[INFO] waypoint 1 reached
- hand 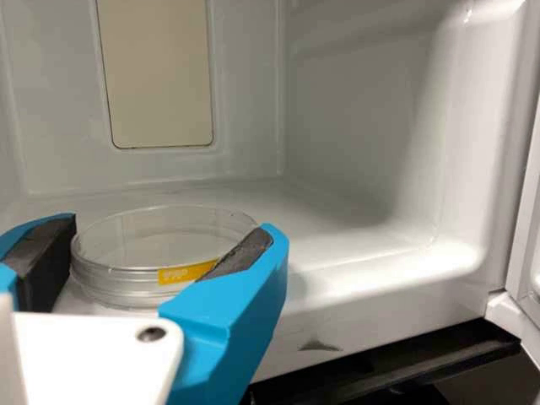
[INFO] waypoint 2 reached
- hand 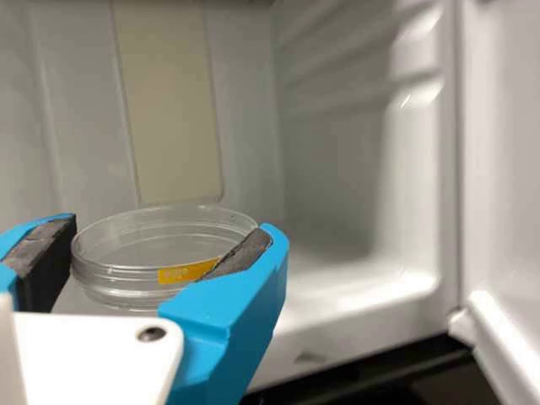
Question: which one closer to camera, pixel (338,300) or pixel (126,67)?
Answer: pixel (338,300)

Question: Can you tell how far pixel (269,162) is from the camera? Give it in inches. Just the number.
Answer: 16.9

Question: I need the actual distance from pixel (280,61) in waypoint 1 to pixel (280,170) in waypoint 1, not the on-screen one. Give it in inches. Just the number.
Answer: 3.9

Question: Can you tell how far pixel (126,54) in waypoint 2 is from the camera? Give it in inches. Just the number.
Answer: 14.6

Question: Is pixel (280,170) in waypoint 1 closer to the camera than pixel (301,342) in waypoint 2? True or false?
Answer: false

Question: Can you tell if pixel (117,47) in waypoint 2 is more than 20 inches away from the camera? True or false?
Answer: false

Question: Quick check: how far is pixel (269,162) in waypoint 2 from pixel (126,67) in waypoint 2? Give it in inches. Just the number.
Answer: 6.8

